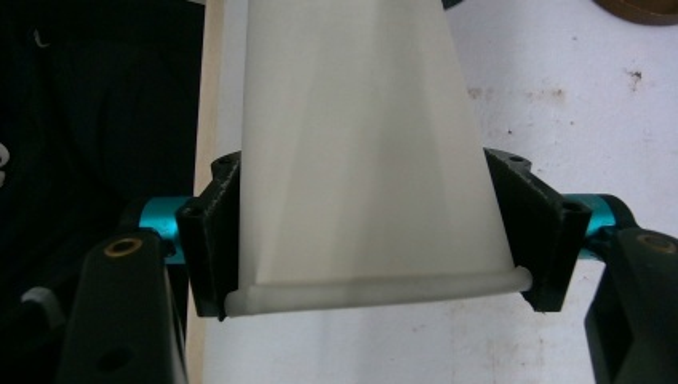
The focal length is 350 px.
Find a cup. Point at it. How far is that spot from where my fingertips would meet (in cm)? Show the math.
Where the fingertips would meet: at (366, 212), depth ≈ 11.2 cm
Cup: at (368, 184), depth ≈ 8.6 cm
Forward = object depth - fingertip depth = 8.6 - 11.2 = -2.6 cm
Right of the fingertips ≈ -0.1 cm
Down from the fingertips ≈ -0.8 cm
Straight-line distance = sqrt(forward^2 + right^2 + down^2) = sqrt((-2.6)^2 + (-0.1)^2 + (-0.8)^2) = 2.7 cm
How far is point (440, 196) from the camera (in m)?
0.086
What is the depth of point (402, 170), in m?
0.087
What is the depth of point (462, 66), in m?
0.214
